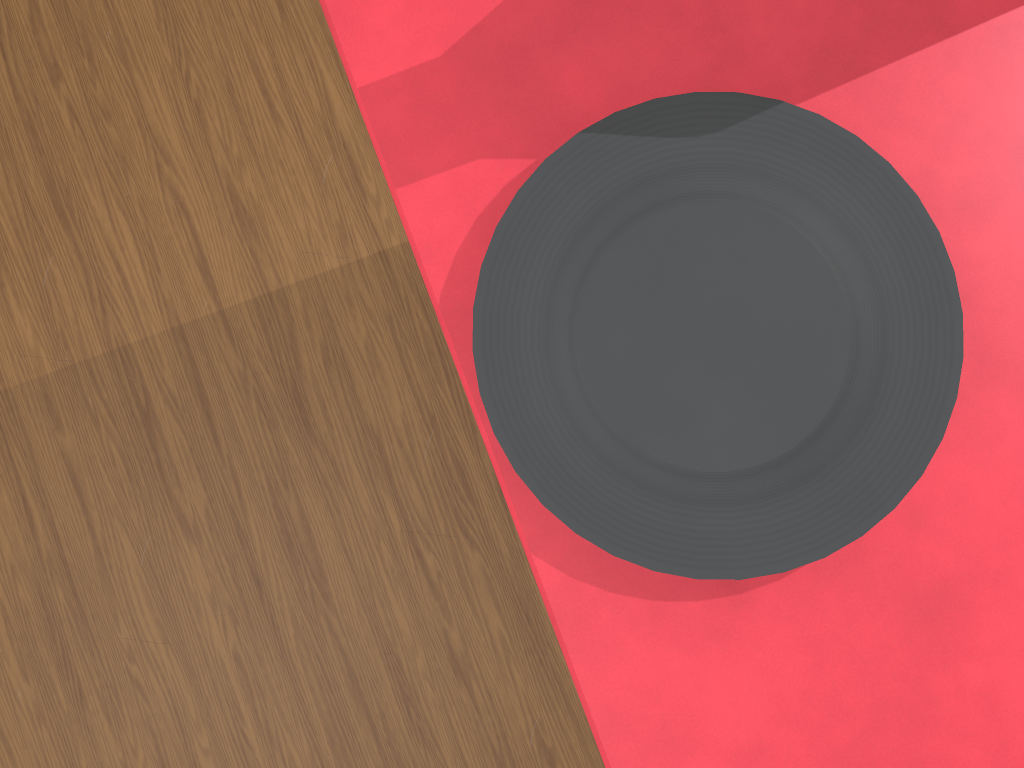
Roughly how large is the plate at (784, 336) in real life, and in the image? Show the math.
Real size ≈ 18.1 cm
Endpoints: (473, 336), (962, 336)
Apparent size = 962 − 473 = 489 px
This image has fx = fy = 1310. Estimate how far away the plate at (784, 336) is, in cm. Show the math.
Distance = focal length × real size / apparent size = 1310 × 18.1 / 489 = 48.5 cm
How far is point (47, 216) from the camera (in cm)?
133.7
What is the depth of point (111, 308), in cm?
133.0
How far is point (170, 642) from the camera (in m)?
1.301
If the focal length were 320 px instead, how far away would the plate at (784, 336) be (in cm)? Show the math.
Distance = focal length × real size / apparent size = 320 × 18.1 / 489 = 11.8 cm
